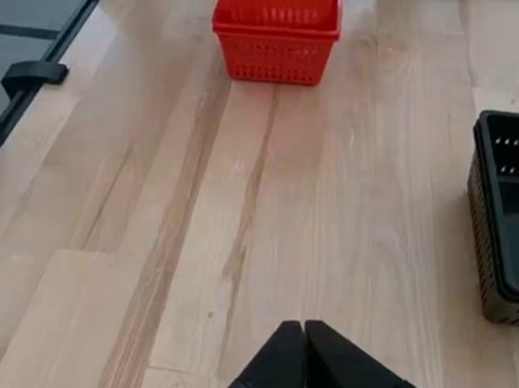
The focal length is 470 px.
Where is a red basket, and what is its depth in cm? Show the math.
Position in the image: (272, 53)
Edges: (222, 47), (337, 38)
Apparent size = sqrt((337 - 222)^2 + (47 - 38)^2) = 115 px
Real size: about 10.2 cm
Depth = focal length * real size / apparent size = 470 * 10.2 / 115 = 41.7 cm
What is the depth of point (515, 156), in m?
0.356
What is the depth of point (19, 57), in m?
1.708
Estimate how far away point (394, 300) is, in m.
0.324
